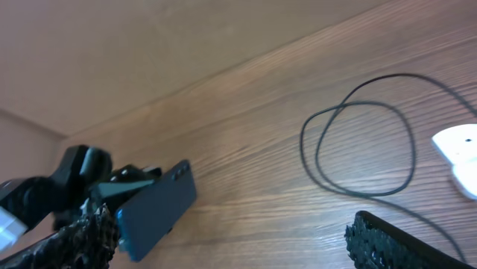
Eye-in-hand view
gap fingertips the white plug @ 455,140 = 42.8 cm
